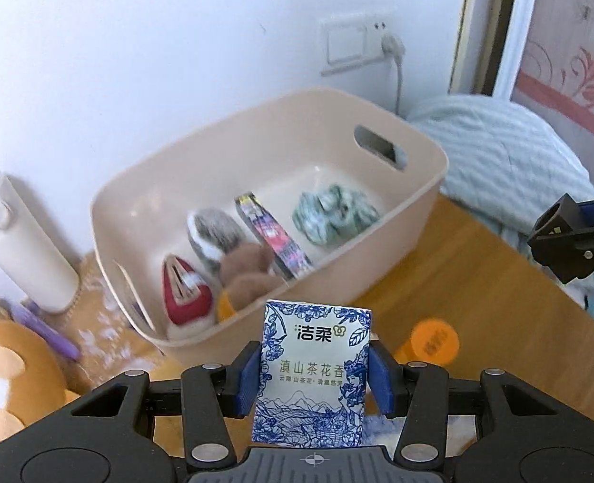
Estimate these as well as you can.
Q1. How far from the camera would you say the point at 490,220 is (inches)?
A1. 16.7 in

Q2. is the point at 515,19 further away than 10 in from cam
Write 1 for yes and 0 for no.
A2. 1

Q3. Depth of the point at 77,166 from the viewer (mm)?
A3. 305 mm

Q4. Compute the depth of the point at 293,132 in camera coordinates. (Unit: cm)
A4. 39.1 cm

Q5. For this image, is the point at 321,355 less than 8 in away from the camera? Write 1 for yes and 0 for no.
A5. 1

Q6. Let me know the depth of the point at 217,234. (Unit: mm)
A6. 315 mm

